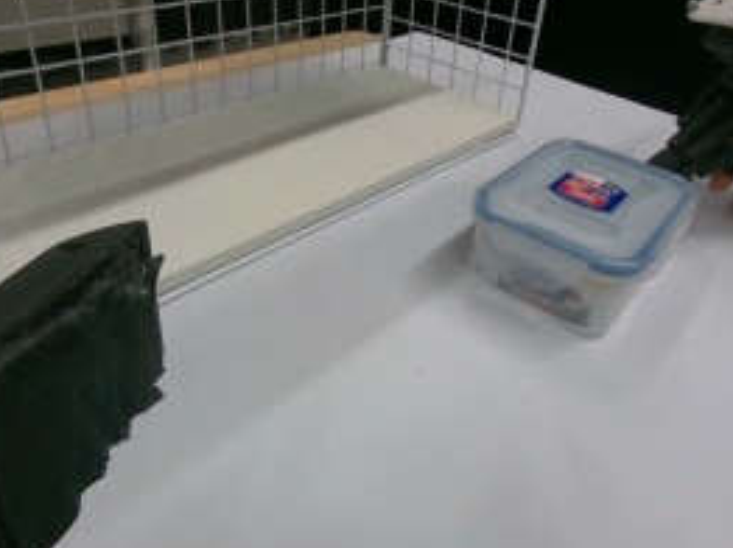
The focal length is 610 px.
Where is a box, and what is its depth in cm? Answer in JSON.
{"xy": [583, 213], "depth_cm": 30.5}
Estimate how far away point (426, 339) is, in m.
0.289
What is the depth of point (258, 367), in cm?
26.4
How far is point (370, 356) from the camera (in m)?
0.276
